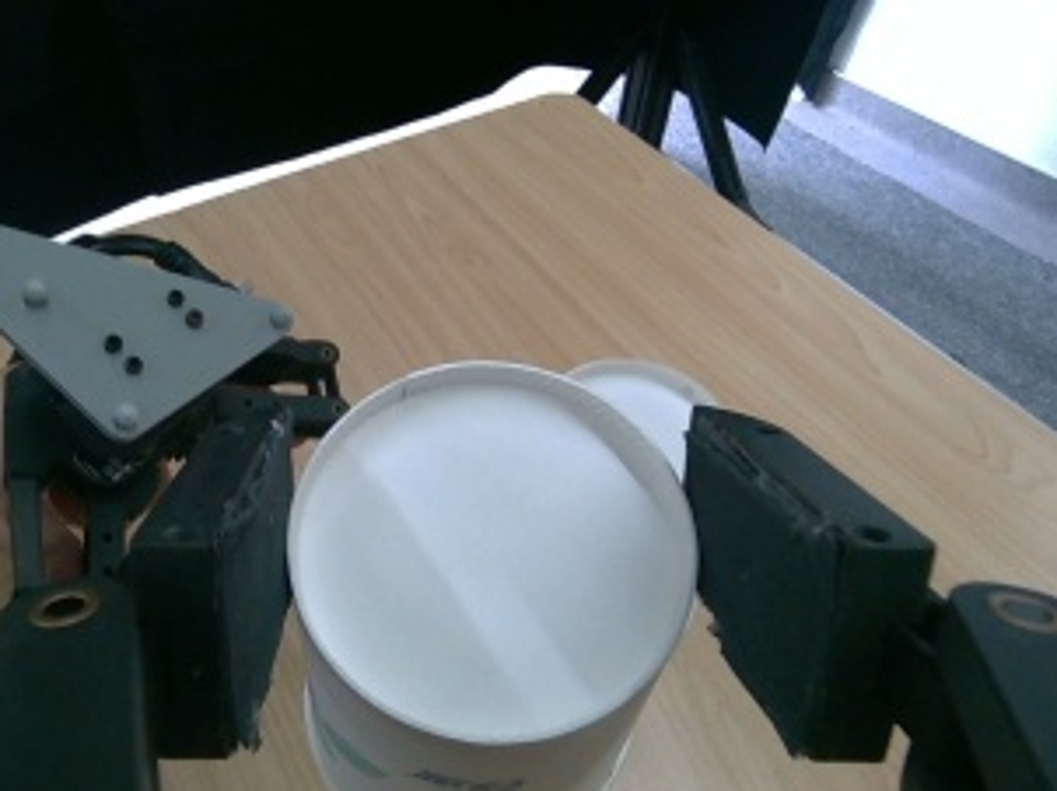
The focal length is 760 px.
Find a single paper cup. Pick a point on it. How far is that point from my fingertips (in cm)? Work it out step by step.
Where the fingertips would meet: at (482, 463), depth ≈ 11.2 cm
Single paper cup: at (488, 579), depth ≈ 8.8 cm
Ahead = object depth − fingertip depth = 8.8 − 11.2 = -2.4 cm
Right of the fingertips ≈ -0.1 cm
Down from the fingertips ≈ 1.2 cm
Straight-line distance = √(ahead² + right² + down²) = √((-2.4)² + (-0.1)² + 1.2²) = 2.7 cm
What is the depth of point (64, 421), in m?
0.222
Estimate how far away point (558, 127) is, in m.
0.634
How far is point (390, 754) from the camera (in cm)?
8.5
